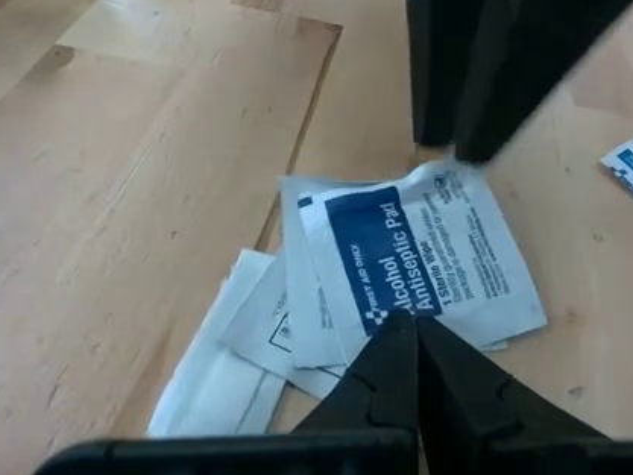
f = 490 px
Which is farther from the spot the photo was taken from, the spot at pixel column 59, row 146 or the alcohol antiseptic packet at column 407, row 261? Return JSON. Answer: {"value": "spot at pixel column 59, row 146"}
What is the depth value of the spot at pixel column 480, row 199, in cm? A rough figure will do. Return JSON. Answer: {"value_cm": 13}
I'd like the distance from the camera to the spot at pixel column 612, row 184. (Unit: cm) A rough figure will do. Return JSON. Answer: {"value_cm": 14}
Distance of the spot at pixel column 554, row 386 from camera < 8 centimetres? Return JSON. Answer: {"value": false}
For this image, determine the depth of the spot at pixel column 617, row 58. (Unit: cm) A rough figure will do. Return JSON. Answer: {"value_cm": 19}
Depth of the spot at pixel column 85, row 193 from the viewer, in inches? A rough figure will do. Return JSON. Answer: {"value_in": 5}
